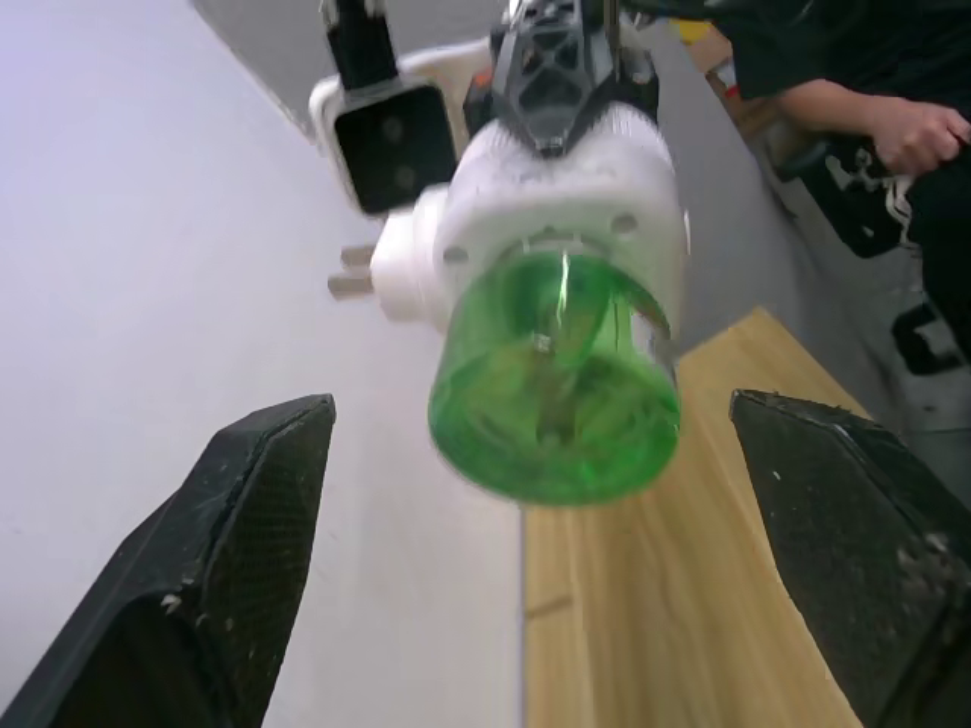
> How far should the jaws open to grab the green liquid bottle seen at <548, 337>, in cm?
about 4 cm
